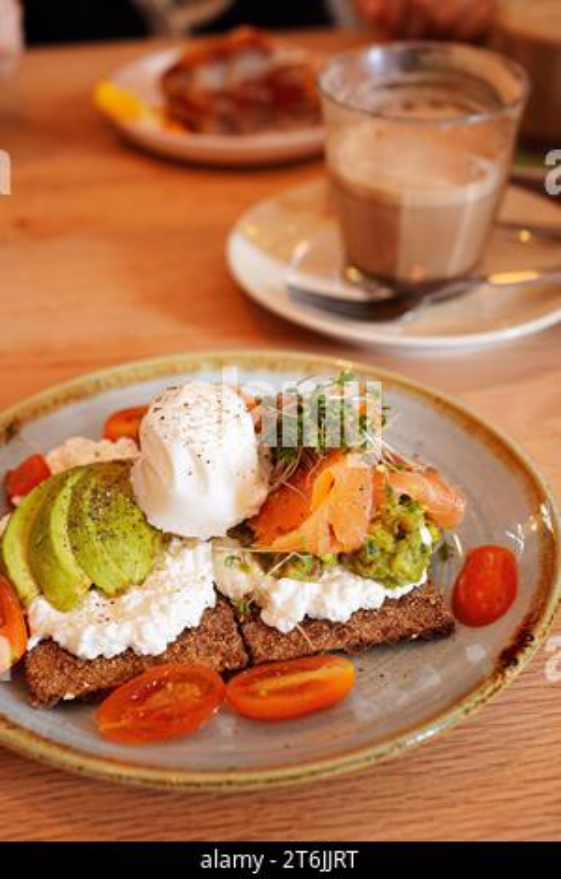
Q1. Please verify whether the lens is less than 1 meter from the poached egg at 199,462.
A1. yes

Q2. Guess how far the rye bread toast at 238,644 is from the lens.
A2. Somewhere near 0.571 meters.

